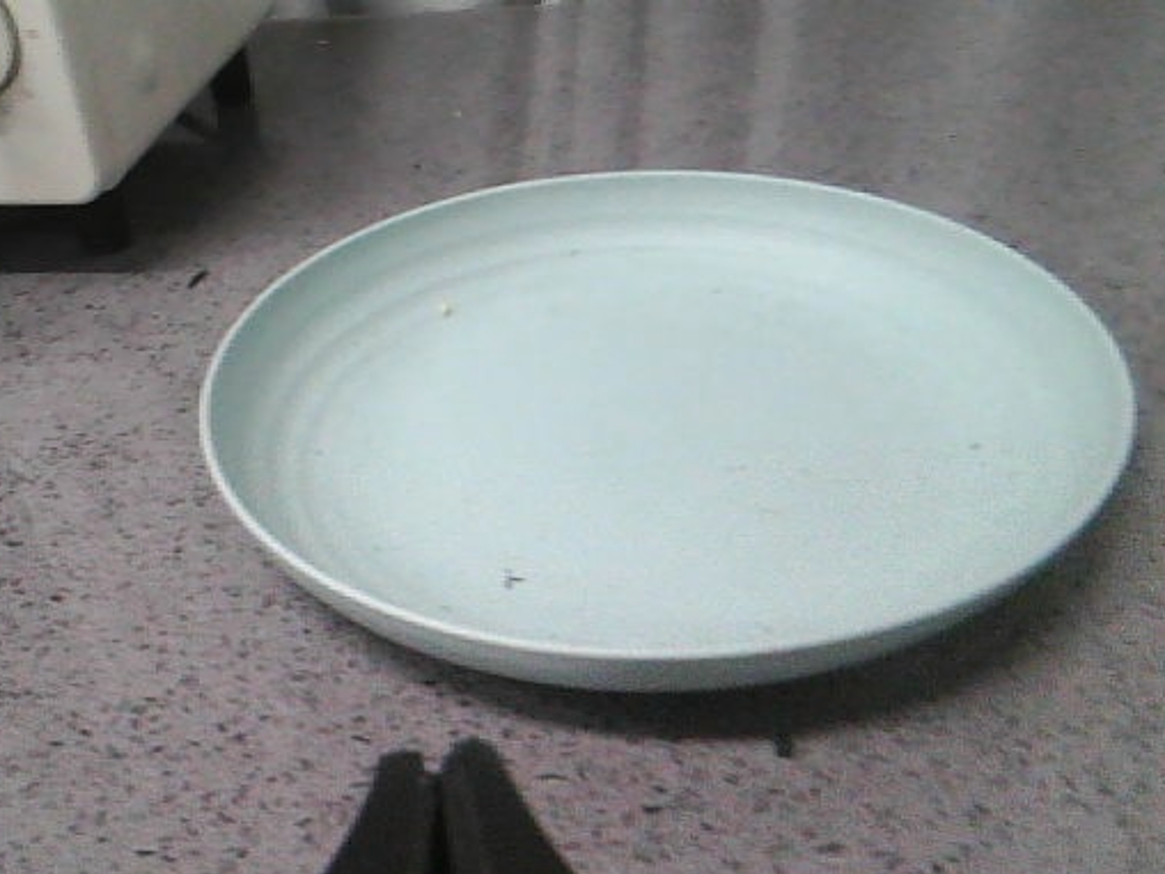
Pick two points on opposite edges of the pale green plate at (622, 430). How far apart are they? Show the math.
Real span: about 18.7 cm
Edge pixels: (202, 431), (1131, 431)
Apparent span = 1131 - 202 = 929 px
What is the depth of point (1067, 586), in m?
0.227
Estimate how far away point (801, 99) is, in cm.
45.4
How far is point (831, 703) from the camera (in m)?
0.208
